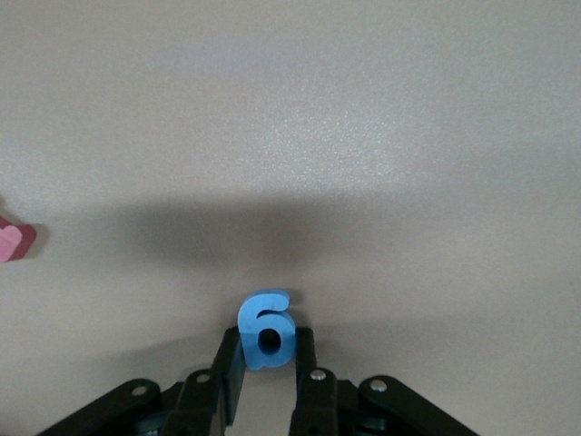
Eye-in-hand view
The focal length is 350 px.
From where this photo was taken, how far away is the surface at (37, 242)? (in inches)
6.0 in
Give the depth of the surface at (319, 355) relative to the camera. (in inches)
6.2 in
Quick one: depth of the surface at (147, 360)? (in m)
0.157 m
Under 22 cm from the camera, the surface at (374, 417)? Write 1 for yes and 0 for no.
1
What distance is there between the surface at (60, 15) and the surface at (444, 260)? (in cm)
19.3 cm
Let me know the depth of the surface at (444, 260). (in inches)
6.1 in
